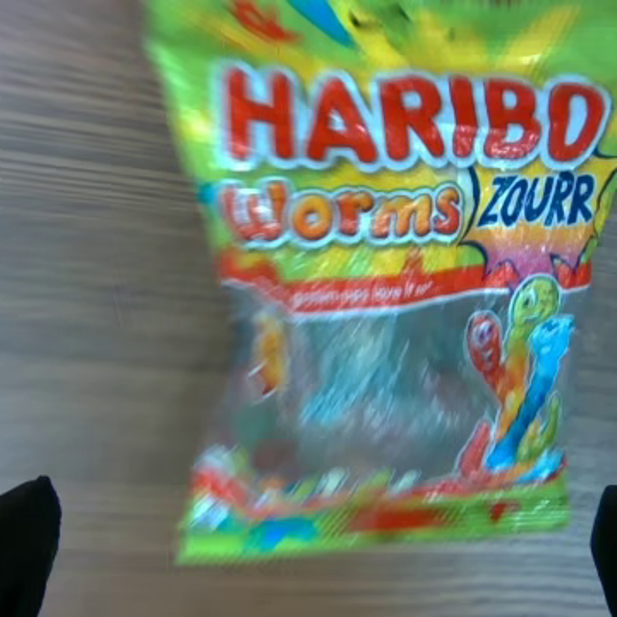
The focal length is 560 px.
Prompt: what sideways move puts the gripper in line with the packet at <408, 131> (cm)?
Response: Right 2.1 centimetres

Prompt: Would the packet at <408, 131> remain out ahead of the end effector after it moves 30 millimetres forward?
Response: Yes

